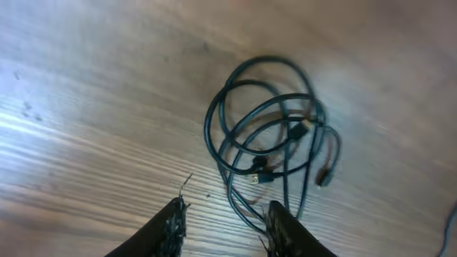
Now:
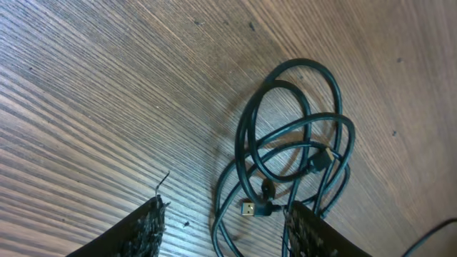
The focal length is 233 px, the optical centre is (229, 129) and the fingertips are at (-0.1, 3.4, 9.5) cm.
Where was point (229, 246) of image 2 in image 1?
[248, 209]
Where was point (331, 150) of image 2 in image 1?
[310, 120]
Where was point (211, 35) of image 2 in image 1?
[179, 63]
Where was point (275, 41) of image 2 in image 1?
[228, 51]
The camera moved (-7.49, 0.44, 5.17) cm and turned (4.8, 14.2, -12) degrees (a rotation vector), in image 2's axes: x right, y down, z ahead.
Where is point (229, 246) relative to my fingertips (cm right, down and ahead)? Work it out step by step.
Match in image 1: (248, 209)
Lens distortion: small
Without the rotation = (248, 209) rotated by (-4.8, -14.2, 12) degrees = (170, 229)
Parallax in x = 170 − 229 = -59 px
Pixels from centre = 170 − 229 = -59 px
Depth = (focal length × move right − pixels from centre × move ahead) / parallax = (233 × (-7.49) − (-59) × 5.17) / (-59) = (-1745.17 − (-305.03)) / (-59) = -1440.14 / (-59) = 24.4 cm
Right of the camera ≈ 0.1 cm
Down from the camera ≈ 12.4 cm
Offset = (right, down, depth) − fingertips = (0.1, 12.4, 24.4) − (-0.1, 3.4, 9.5) = (0.2, 9.0, 14.9) cm
Between the fingers? no
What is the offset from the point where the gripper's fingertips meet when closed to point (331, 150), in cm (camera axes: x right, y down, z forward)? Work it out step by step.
Match in image 1: (310, 120)
Lens distortion: small
Without the rotation = (310, 120) rotated by (-4.8, -14.2, 12) degrees = (248, 150)
Parallax in x = 248 − 331 = -83 px
Pixels from centre = 248 − 229 = 19 px
Depth = (focal length × move right − pixels from centre × move ahead) / parallax = (233 × (-7.49) − 19 × 5.17) / (-83) = (-1745.17 − 98.23) / (-83) = -1843.4 / (-83) = 22.2 cm
Right of the camera = (x − centre x) × depth / focal length = (331 − 229) × 22.2 / 233 = 9.7 cm
Down from the camera = (y − centre y) × depth / focal length = (150 − 129) × 22.2 / 233 = 2.0 cm
Offset = (right, down, depth) − fingertips = (9.7, 2.0, 22.2) − (-0.1, 3.4, 9.5) = (9.8, -1.4, 12.7) cm
Between the fingers? no
